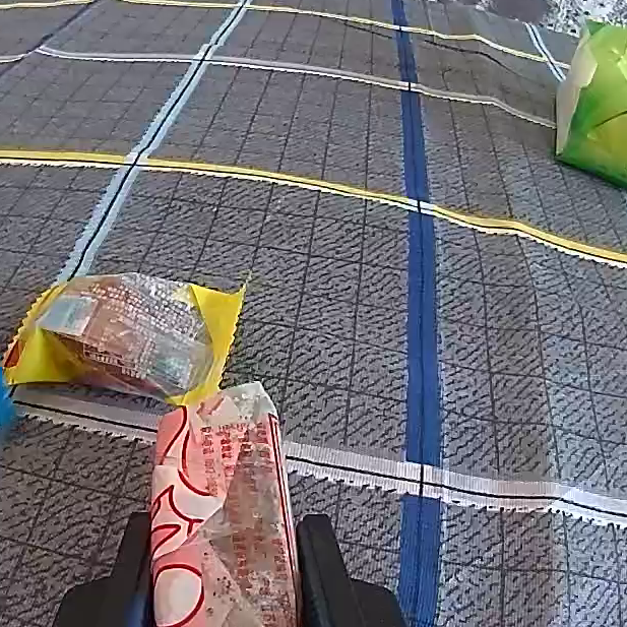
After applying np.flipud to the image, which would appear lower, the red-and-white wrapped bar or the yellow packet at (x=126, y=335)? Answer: the yellow packet
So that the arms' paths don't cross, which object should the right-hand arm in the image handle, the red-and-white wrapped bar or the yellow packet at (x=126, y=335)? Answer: the red-and-white wrapped bar
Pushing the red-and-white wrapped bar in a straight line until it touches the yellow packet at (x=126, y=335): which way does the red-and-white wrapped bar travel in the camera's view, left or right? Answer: left
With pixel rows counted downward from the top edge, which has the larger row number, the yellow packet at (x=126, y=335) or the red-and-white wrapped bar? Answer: the red-and-white wrapped bar
